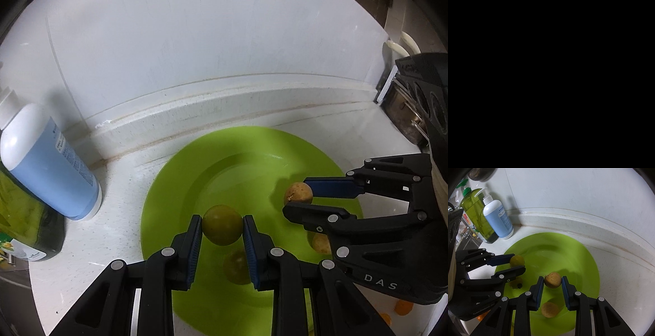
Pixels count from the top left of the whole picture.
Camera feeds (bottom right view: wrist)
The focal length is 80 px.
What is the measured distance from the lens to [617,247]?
172mm

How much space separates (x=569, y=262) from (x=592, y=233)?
104 mm

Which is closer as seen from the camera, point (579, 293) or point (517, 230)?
point (579, 293)

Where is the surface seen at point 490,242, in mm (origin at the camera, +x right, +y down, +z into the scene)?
(-230, -54, 225)

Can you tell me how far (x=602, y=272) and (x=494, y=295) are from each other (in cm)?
19.3

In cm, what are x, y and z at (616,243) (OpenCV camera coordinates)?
(17.6, -3.8, 16.7)

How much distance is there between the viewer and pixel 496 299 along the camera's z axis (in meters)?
0.061

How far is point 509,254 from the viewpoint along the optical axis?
0.443 ft

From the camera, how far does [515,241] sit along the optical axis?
8.70 inches

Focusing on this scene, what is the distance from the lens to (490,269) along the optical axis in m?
0.179

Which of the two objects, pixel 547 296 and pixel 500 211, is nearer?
pixel 547 296

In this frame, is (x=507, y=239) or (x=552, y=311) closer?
(x=552, y=311)

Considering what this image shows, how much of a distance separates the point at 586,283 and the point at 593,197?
0.572 feet

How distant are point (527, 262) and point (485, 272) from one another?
152 mm

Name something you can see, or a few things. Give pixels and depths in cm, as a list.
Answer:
- brown fruit [553,280]: 11.1 cm

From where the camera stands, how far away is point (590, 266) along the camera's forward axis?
139 millimetres

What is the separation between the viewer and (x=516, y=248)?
0.591ft

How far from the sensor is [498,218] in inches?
6.34
